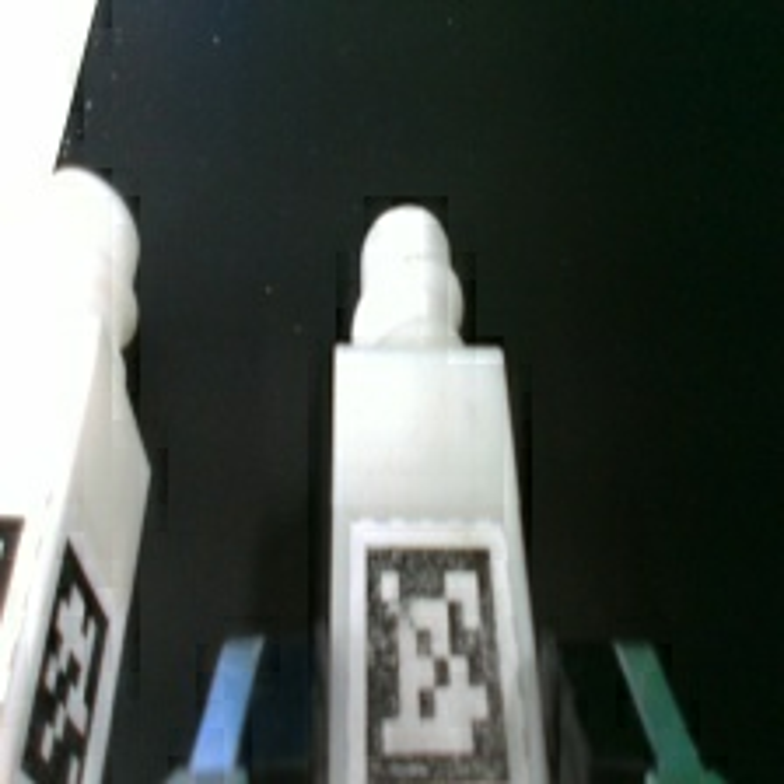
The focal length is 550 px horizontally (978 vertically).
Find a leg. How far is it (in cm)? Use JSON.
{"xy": [432, 456], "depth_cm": 8.0}
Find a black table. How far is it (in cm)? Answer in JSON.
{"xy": [614, 211], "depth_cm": 15.4}
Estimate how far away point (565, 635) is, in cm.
11.2
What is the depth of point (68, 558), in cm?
8.4
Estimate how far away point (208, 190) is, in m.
0.144
